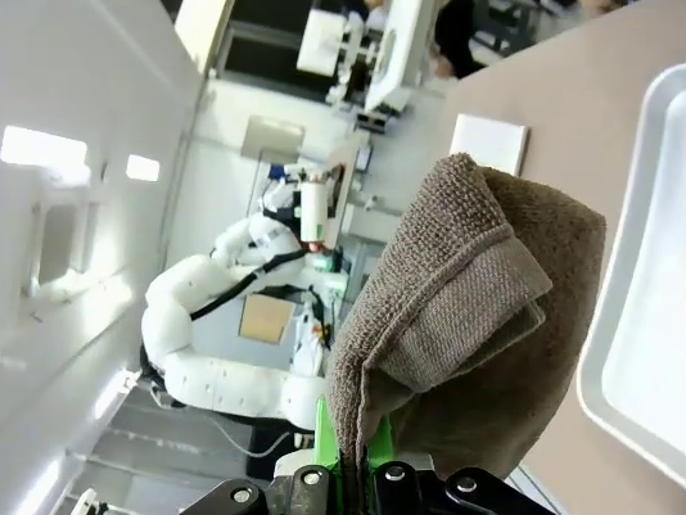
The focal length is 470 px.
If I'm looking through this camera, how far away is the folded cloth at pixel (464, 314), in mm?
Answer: Estimated at 106 millimeters.
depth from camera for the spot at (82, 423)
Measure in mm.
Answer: 3413 millimeters from the camera.
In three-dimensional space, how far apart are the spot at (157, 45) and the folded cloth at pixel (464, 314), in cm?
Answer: About 426.4 centimeters, straight-line.
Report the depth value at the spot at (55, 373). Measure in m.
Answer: 2.875 meters from the camera.
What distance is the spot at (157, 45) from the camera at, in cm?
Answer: About 358.0 centimeters from the camera.
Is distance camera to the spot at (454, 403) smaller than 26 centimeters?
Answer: yes
